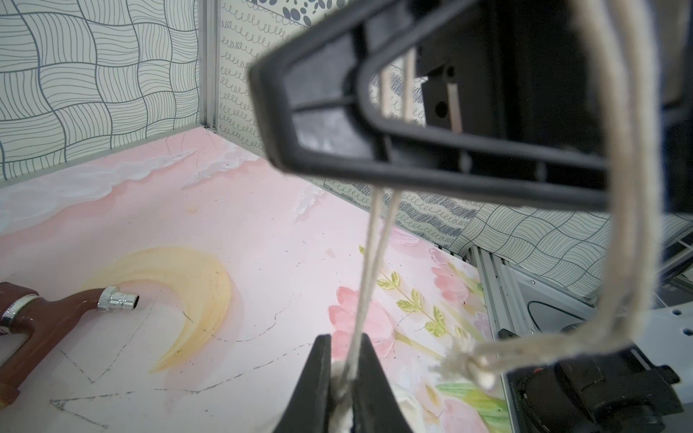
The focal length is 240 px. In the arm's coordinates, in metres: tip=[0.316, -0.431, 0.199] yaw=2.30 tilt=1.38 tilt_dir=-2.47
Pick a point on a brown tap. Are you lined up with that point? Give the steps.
Brown tap: pixel (59, 313)
Spot straight below the gripper: below the image
Gap right in the image ~ -0.220 m
Gap up in the image ~ 0.075 m
Image right, in the arm's axes = (cos(yaw), sin(yaw)) = (cos(2.30), sin(2.30)) = (-0.666, 0.746)
Image up, in the arm's axes = (-sin(yaw), cos(yaw)) = (-0.746, -0.666)
Move = gap right * image right + gap up * image up = -0.220 * (-0.666, 0.746) + 0.075 * (-0.746, -0.666) = (0.091, -0.214) m
New position = tip + move = (0.316, -0.431) + (0.091, -0.214) = (0.407, -0.645) m
Distance to move = sqrt(0.091**2 + (-0.214)**2) = 0.233 m
Lined up (within 0.02 m)? 0.233 >= 0.02, so no
